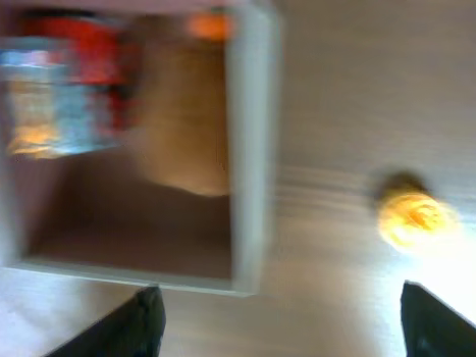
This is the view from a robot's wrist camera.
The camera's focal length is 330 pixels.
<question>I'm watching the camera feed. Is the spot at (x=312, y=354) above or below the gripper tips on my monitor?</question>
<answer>below</answer>
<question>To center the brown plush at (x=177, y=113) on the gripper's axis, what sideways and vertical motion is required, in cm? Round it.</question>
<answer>left 6 centimetres, up 2 centimetres</answer>
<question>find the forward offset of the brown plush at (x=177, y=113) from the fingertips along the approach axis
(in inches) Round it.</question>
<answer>6 inches</answer>
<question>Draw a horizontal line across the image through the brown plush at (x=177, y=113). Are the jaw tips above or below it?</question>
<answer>below</answer>
